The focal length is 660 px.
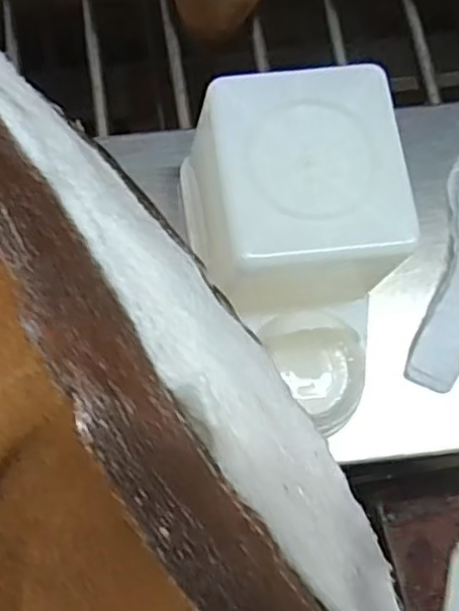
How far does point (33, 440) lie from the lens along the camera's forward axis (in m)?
0.077

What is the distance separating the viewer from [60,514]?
0.077m

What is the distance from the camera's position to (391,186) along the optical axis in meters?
0.358

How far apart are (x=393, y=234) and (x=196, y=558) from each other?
0.945 feet

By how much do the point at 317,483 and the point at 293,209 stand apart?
224 mm

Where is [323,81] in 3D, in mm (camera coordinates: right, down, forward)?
(45, -116, 368)

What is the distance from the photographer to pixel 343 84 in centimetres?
36.8

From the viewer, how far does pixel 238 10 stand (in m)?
0.504

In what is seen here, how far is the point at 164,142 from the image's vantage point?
459 mm

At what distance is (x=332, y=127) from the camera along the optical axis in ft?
1.181

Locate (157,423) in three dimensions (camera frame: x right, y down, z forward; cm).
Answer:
(-1.0, 1.6, 8.9)

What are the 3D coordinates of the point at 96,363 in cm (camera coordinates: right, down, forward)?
(-1.8, 0.8, 8.5)

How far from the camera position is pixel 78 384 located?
80 millimetres

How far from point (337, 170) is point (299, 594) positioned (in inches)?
11.13

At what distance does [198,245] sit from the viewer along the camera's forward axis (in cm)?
42.9
